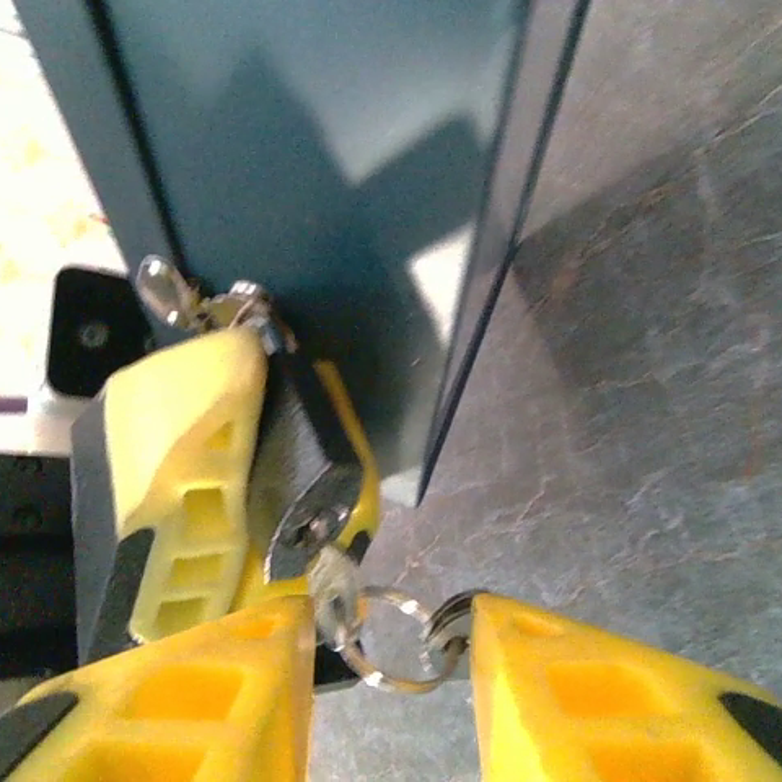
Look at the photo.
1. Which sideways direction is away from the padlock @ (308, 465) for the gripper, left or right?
Right.
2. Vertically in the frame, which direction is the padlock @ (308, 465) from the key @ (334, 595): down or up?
Up.
